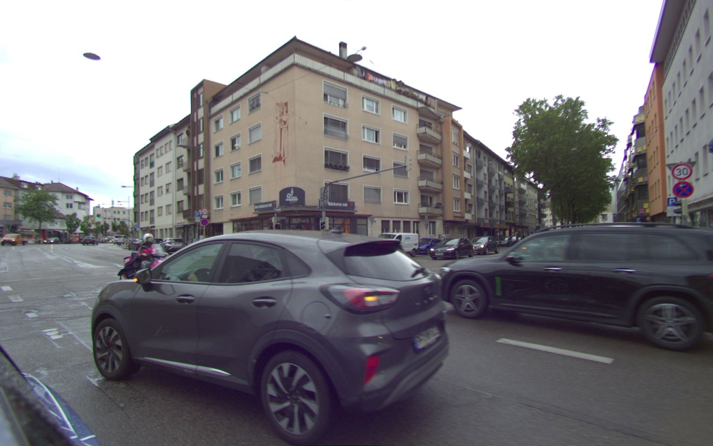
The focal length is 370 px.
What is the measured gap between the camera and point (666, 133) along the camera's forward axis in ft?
93.8

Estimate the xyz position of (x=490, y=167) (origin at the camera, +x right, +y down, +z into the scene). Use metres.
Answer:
(24.42, -9.26, 64.99)

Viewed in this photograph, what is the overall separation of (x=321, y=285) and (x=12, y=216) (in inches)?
4155

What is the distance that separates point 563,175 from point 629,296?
4810 cm

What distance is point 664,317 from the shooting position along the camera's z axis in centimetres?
480

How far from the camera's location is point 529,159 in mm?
43732

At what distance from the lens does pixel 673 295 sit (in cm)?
480

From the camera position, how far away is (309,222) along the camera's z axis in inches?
1185

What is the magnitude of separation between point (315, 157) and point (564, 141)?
3156 centimetres

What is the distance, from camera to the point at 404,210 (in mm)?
38866

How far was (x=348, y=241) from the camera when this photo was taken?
33140mm

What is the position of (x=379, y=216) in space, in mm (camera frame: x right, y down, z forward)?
(2724, -449, 35771)

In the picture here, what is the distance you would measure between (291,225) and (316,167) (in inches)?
201

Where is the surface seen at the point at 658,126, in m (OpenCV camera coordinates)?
(25.20, -7.54, 30.33)

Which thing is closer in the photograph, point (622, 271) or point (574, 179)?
point (622, 271)

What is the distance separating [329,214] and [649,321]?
2636 centimetres

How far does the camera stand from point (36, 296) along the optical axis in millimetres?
14717

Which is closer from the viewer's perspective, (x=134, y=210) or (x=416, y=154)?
(x=416, y=154)

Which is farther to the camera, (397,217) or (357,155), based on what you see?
(397,217)

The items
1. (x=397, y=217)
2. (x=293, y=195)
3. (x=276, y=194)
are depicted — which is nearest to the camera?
(x=293, y=195)

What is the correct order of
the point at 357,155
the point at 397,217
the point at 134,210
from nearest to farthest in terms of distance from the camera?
the point at 357,155, the point at 397,217, the point at 134,210

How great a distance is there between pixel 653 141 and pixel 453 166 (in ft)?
63.2

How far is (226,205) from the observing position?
1506 inches
